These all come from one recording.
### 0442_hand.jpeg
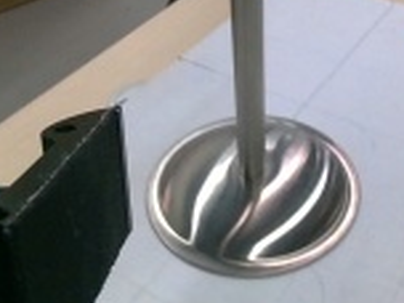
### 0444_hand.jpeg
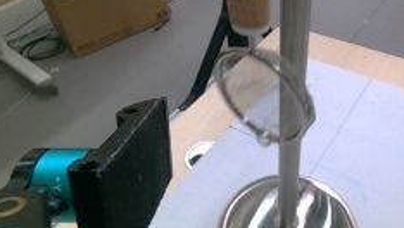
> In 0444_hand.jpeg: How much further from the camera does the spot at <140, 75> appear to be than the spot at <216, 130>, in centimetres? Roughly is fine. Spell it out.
one hundred fifteen centimetres
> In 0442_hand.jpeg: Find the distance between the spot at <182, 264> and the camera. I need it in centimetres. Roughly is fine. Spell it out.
thirty-seven centimetres
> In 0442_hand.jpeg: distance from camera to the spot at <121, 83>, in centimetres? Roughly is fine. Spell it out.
fifty-three centimetres
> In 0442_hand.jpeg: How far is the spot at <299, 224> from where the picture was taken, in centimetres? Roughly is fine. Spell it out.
thirty-eight centimetres
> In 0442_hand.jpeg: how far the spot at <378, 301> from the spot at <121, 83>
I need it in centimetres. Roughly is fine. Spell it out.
thirty-one centimetres
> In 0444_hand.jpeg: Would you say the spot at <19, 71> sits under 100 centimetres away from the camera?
nope
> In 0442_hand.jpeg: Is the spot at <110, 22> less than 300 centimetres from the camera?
yep
